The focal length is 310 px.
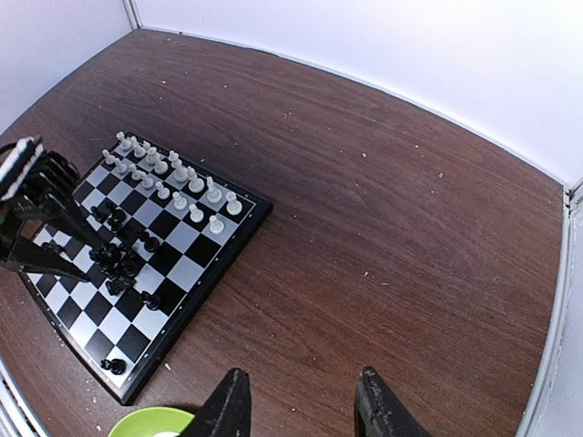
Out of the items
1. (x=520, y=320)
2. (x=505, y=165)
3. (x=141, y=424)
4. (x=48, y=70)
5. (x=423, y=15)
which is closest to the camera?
(x=141, y=424)

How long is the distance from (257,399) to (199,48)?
668mm

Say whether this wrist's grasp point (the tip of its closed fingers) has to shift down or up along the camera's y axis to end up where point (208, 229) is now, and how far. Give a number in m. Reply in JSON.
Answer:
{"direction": "up", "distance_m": 0.039}

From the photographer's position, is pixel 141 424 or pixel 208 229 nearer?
pixel 141 424

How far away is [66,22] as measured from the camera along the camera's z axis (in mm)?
544

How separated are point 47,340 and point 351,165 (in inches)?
18.16

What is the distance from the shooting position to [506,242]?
34.0cm

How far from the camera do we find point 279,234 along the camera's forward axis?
35.3 cm

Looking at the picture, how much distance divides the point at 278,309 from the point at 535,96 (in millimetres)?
482

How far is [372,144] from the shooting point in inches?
16.80

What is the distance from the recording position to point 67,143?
0.455m

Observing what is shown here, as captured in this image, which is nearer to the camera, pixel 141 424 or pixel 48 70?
pixel 141 424

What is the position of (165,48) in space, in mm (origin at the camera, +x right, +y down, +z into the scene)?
(-309, -395, 613)

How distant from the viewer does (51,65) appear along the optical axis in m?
0.569

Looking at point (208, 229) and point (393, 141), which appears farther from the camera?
point (393, 141)

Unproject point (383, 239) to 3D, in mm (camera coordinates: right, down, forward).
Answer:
(101, 28, 348)

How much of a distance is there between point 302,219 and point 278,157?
103mm

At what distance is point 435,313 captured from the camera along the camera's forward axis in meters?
0.299

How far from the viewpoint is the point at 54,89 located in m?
0.572

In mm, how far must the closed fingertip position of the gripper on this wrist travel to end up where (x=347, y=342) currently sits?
215

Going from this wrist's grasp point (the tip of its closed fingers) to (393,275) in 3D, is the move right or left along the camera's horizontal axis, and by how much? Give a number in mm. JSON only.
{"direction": "right", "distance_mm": 104}

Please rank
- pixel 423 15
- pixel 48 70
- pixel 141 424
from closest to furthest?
pixel 141 424 < pixel 423 15 < pixel 48 70

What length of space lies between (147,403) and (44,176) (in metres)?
0.250

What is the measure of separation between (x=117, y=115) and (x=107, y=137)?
0.060 meters

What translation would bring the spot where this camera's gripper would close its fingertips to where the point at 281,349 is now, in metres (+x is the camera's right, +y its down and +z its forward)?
(-0.016, 0.077, 0.194)

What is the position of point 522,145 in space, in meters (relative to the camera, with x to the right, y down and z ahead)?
(0.392, -0.123, 0.428)

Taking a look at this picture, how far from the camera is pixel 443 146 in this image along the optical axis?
42.7 cm
